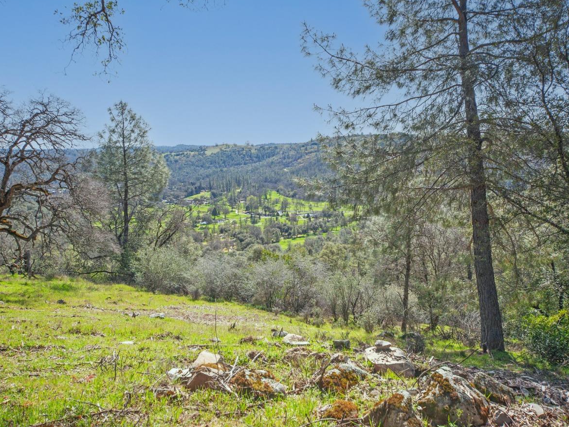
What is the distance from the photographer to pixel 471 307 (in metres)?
9.95

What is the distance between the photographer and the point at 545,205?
632 centimetres

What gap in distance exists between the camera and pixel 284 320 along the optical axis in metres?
14.4

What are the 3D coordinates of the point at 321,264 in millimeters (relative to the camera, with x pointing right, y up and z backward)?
(2744, -3785, -22932)

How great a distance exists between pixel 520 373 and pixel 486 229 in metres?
3.55

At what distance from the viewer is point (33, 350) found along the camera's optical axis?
5347mm

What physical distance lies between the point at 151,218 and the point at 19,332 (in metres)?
19.6

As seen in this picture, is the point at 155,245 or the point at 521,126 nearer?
the point at 521,126

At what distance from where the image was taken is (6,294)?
1087 cm

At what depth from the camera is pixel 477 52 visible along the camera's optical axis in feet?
22.2

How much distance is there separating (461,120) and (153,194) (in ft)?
78.7

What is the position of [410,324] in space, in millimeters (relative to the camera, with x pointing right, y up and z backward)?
(7111, -6240, -17400)

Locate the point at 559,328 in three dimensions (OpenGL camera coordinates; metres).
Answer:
(7.19, -3.00, -8.06)

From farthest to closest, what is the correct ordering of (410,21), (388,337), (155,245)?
1. (155,245)
2. (388,337)
3. (410,21)

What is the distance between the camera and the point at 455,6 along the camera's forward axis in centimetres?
794

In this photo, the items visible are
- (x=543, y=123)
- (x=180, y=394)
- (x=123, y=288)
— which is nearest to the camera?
(x=180, y=394)

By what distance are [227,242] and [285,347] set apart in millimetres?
76222

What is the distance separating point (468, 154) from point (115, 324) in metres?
9.63

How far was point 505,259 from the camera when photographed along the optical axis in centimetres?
838

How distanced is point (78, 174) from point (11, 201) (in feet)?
9.06

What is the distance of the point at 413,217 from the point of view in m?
8.13

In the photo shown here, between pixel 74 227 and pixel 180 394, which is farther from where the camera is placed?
pixel 74 227

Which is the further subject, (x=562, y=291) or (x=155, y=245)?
(x=155, y=245)
